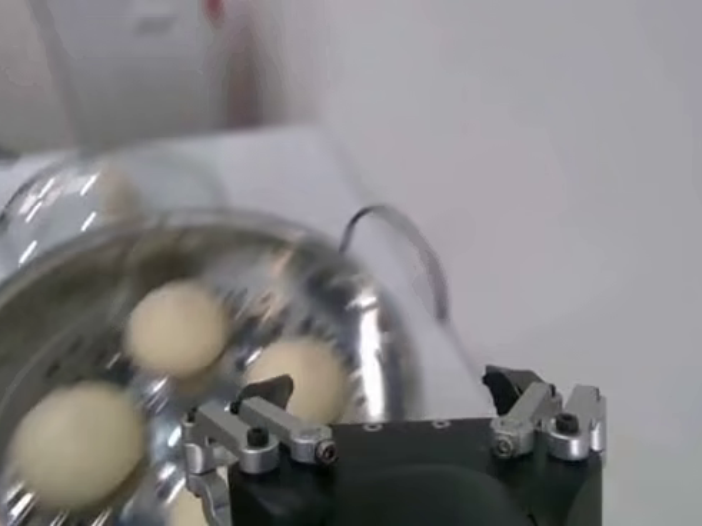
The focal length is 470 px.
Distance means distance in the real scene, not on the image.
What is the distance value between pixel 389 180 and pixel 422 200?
82 mm

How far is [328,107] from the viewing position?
2.630ft

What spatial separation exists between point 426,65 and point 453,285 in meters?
0.26

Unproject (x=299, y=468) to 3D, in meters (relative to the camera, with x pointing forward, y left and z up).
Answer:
(0.142, 0.016, -0.062)

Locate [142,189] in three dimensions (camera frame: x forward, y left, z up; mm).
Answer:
(698, 305, 107)

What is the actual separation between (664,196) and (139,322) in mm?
384

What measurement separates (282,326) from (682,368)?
1.006 feet

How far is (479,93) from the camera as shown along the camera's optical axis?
0.47 meters

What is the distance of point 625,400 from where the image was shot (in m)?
0.37

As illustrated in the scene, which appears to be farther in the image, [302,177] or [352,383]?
[302,177]

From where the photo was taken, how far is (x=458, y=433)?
0.509 ft

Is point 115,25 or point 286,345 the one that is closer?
point 286,345

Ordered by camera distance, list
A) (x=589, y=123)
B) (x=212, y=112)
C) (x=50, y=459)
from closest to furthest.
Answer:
1. (x=50, y=459)
2. (x=589, y=123)
3. (x=212, y=112)

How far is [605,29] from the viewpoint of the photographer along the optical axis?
0.32 meters

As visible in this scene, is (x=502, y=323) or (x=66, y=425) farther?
(x=502, y=323)

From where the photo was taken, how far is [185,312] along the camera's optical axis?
0.37 meters

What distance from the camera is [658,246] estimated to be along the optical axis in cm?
31.3

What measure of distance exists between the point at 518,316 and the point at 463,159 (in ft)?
0.58

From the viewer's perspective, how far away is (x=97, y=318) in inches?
15.59

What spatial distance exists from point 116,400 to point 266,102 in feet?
2.87

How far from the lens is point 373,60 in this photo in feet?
2.11

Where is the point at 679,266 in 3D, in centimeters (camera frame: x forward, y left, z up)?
(30.1, -21.7, -0.2)

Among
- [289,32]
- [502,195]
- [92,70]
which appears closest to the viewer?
[502,195]
